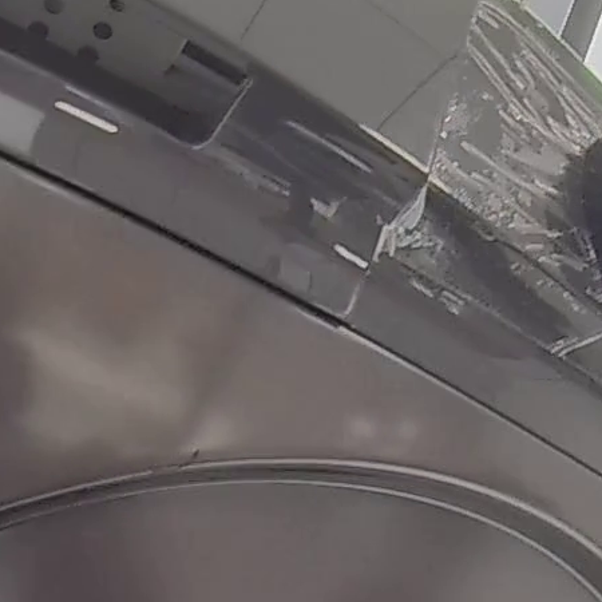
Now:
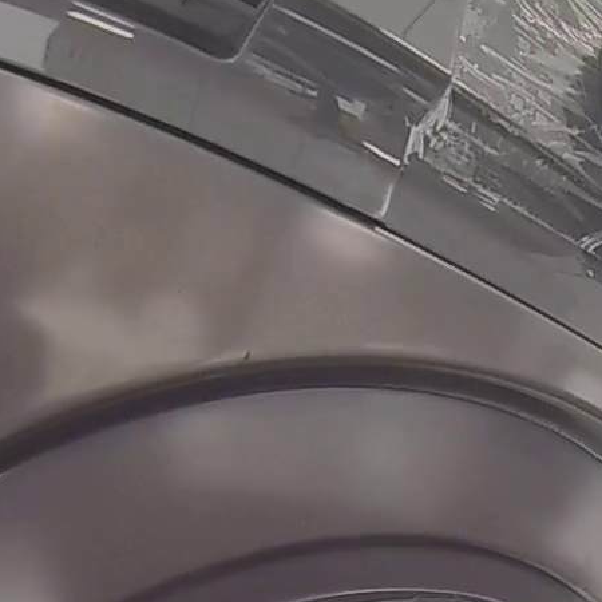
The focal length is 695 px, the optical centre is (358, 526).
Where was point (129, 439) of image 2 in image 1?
[80, 525]
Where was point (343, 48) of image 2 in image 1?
[324, 145]
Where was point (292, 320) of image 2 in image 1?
[253, 416]
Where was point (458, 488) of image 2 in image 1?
[413, 588]
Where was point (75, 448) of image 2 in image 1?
[25, 531]
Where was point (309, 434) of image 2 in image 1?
[264, 529]
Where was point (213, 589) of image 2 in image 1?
out of view
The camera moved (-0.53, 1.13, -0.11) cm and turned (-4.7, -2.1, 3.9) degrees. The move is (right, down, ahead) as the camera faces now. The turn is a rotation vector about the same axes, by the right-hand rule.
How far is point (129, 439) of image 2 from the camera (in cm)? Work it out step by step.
Same point in image 1: (80, 525)
Lens distortion: too large to triangulate
Depth by eye ~ 15.3 cm
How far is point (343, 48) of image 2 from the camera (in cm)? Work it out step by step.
Same point in image 1: (324, 145)
Lens distortion: too large to triangulate
Depth by eye ~ 14.0 cm
